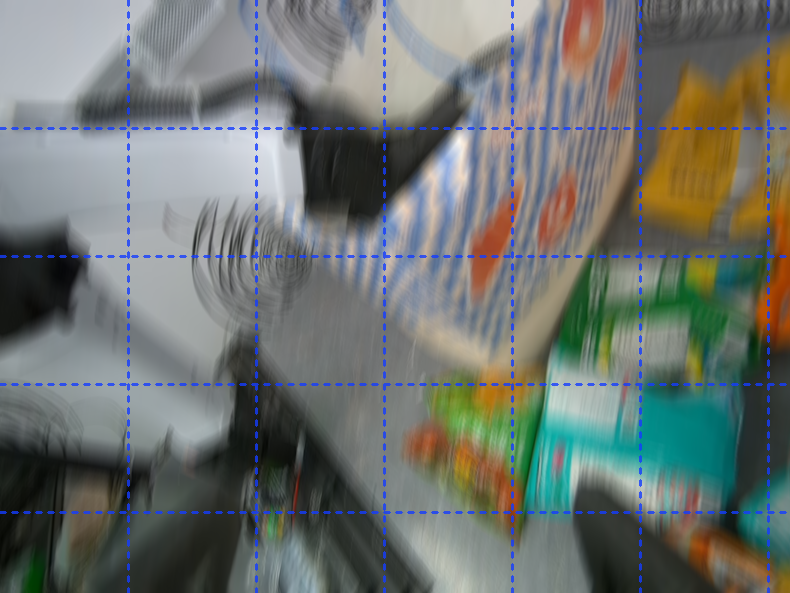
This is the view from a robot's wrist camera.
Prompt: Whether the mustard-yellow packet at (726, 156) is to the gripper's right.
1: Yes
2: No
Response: 1

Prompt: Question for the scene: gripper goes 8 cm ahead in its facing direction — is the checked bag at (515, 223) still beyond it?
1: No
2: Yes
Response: 2

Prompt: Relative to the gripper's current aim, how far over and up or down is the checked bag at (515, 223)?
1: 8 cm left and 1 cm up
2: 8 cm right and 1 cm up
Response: 2

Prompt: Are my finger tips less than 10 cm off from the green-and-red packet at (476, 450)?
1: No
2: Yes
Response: 1

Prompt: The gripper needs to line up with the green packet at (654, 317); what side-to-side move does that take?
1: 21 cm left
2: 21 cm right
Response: 2

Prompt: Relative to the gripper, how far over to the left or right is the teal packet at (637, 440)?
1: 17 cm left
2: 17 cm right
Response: 2

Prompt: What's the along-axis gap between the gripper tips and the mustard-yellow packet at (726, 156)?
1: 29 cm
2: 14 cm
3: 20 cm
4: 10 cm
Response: 1

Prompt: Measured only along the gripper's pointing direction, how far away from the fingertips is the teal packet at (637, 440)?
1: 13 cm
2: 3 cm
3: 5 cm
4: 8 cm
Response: 1

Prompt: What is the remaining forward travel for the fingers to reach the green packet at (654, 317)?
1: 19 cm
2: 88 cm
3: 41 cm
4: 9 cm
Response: 1

